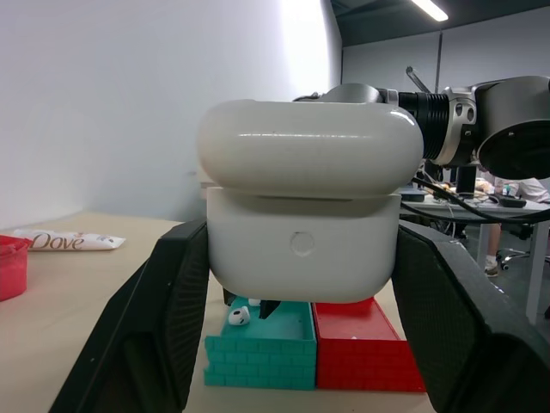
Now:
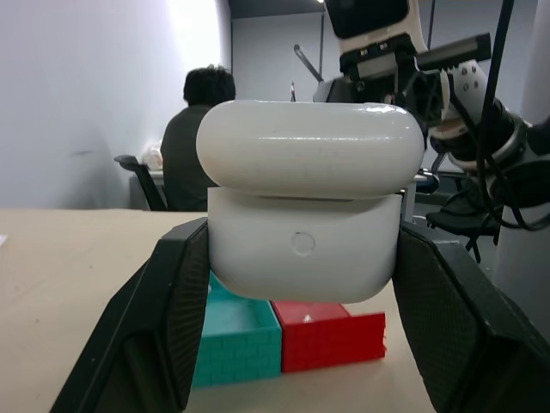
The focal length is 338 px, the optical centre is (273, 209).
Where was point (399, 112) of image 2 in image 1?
on the gripper
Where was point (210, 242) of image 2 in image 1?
on the gripper
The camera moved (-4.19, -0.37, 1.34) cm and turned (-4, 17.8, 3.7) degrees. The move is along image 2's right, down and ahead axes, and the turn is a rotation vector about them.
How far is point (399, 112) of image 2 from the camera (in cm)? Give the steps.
Same point in image 1: it moves with the camera, so can't triangulate
Depth: about 8.2 cm
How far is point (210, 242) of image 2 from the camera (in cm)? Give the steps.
Same point in image 1: it moves with the camera, so can't triangulate
Depth: about 9.4 cm
